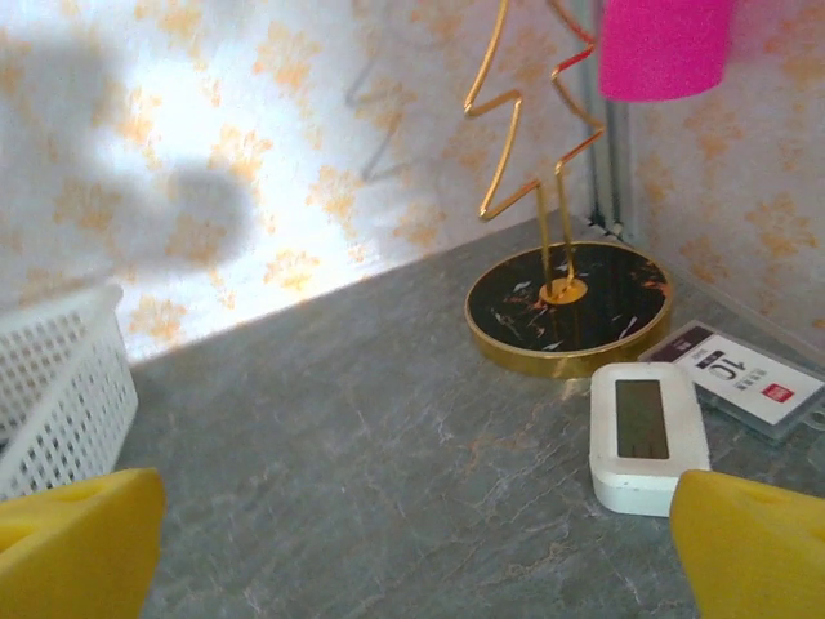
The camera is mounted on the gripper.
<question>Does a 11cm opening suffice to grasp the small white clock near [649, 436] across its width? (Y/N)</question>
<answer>Y</answer>
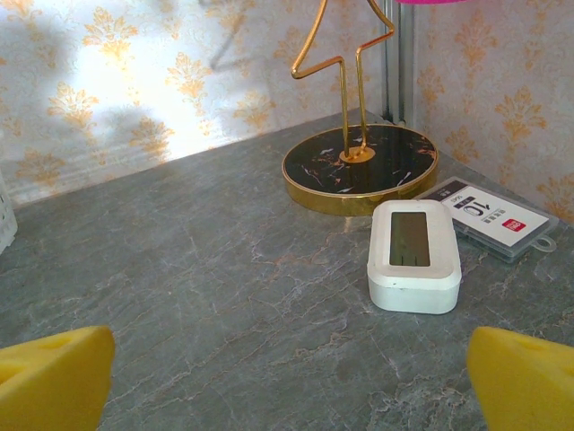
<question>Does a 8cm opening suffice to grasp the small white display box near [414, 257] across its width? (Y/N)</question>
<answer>Y</answer>
